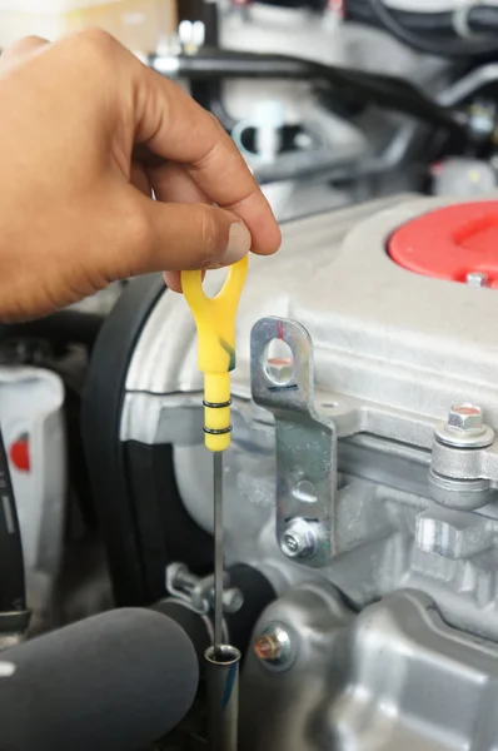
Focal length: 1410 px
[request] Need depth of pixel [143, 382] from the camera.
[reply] It's 58.7 cm away.
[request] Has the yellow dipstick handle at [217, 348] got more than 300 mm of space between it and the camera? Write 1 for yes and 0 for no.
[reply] 1
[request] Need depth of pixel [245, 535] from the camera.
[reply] I'd say 61.5 cm.
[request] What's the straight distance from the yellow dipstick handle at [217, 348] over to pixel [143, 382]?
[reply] I'd say 8.9 cm.
